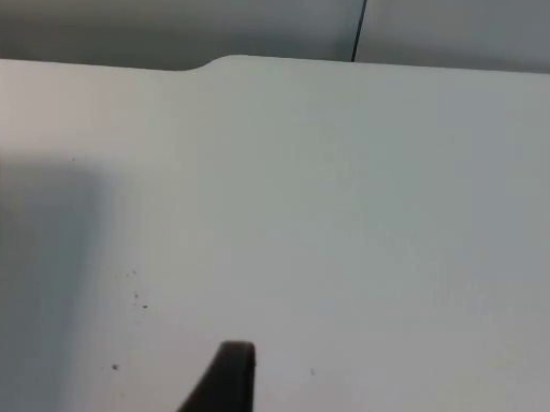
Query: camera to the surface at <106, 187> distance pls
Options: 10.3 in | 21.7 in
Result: 21.7 in
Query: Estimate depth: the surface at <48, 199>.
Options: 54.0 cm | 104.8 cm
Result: 54.0 cm
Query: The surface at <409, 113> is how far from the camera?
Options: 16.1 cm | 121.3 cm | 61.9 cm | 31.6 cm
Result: 61.9 cm
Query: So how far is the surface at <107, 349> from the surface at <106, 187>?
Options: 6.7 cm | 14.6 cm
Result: 14.6 cm
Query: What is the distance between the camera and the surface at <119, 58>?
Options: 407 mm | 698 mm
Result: 698 mm
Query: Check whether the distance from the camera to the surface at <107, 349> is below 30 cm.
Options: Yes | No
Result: No
